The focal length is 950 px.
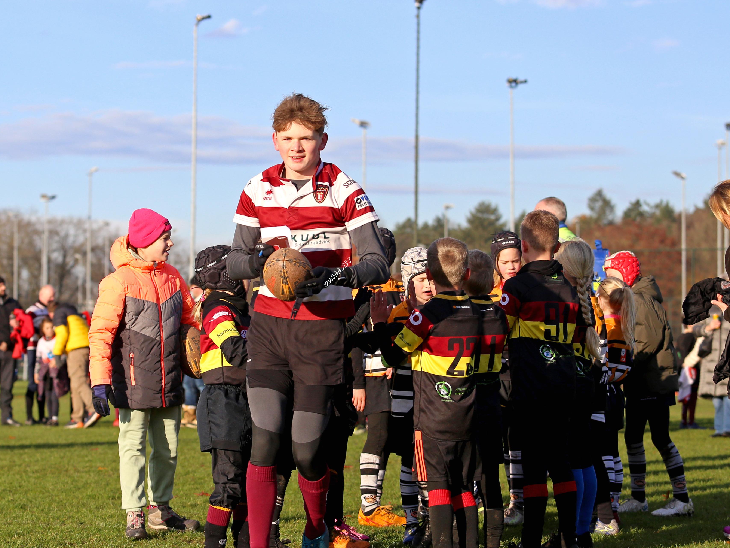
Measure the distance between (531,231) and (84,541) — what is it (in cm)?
338

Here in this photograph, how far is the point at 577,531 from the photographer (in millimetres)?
5750

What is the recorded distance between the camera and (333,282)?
167 inches

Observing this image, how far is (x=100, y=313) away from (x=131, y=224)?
24.7 inches

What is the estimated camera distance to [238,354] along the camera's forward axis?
4.88m

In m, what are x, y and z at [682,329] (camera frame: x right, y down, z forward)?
(9.22, 1.61, 27.92)

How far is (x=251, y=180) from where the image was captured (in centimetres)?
470

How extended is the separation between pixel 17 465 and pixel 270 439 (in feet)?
21.8

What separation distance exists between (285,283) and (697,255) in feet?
158

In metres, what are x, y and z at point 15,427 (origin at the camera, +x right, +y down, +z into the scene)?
(-5.70, 2.51, 15.35)

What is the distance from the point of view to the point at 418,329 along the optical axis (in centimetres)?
485

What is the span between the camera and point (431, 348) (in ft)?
16.0

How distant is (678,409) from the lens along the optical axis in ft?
74.7

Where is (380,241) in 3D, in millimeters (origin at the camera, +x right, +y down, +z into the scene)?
(73, -155, 4569)

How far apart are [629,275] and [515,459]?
1716mm

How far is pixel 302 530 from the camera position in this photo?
6.47 m

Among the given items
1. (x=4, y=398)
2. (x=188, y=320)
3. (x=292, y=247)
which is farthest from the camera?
(x=4, y=398)

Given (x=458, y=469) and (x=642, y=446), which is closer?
(x=458, y=469)

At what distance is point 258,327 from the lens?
4574mm

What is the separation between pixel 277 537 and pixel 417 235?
1407 inches

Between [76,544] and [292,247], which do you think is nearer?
[292,247]

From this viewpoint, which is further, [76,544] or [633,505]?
[633,505]

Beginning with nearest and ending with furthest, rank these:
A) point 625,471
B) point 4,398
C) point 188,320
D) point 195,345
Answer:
1. point 195,345
2. point 188,320
3. point 625,471
4. point 4,398
